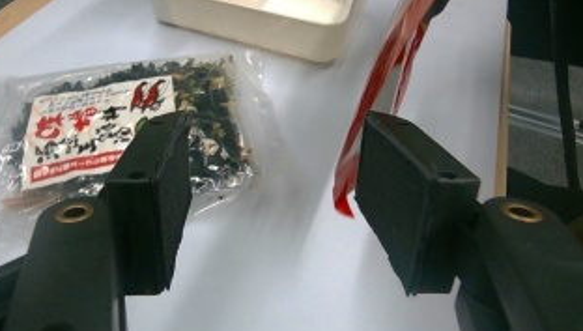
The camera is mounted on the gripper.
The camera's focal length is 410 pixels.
Query: Which is further into the scene, the spot at pixel (14, 75) or the spot at pixel (105, 275)?
Result: The spot at pixel (14, 75)
Query: Let me know the depth of the spot at pixel (184, 128). (in mm)
Result: Roughly 105 millimetres
Query: Find the depth of the spot at pixel (150, 260). (in mm)
Result: Roughly 81 millimetres
Query: The spot at pixel (305, 143) and the spot at pixel (258, 60): which one is nearer to the camera?
Result: The spot at pixel (305, 143)
